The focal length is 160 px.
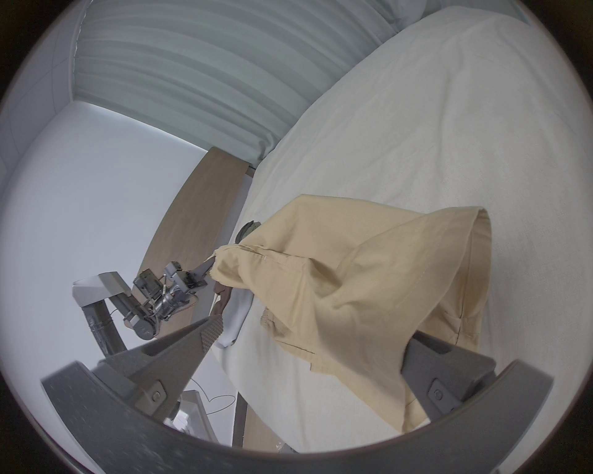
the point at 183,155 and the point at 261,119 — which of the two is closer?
the point at 261,119

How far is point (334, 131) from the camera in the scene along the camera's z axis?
1.427ft

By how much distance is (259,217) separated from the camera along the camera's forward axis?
0.70 metres

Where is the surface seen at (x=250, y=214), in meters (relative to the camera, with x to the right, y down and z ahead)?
(-0.242, -0.123, 0.837)

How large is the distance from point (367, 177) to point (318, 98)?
3.273 ft

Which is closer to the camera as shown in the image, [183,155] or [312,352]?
[312,352]

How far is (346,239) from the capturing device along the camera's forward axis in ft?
0.58

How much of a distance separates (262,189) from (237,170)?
628 millimetres

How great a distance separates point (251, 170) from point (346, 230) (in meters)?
1.47

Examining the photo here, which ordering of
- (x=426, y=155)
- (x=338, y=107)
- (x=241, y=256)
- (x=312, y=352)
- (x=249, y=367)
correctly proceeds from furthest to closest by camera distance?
(x=338, y=107) → (x=249, y=367) → (x=241, y=256) → (x=312, y=352) → (x=426, y=155)

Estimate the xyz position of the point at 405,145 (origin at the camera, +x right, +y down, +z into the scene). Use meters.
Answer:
(0.174, -0.147, 0.203)

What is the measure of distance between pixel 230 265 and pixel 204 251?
803 millimetres

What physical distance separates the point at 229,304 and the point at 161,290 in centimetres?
23.6

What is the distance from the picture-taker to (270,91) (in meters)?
0.83

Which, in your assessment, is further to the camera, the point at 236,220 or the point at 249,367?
the point at 236,220

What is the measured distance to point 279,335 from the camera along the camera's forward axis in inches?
10.80

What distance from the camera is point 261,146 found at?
122.4cm

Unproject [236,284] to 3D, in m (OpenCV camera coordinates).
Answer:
(-0.119, 0.094, 0.301)

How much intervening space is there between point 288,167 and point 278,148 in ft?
1.70

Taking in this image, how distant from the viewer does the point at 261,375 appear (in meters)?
0.28

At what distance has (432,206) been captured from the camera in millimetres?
148

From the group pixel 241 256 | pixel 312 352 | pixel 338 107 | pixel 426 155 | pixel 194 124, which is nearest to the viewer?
pixel 426 155

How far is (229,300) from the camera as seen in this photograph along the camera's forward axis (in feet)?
1.65
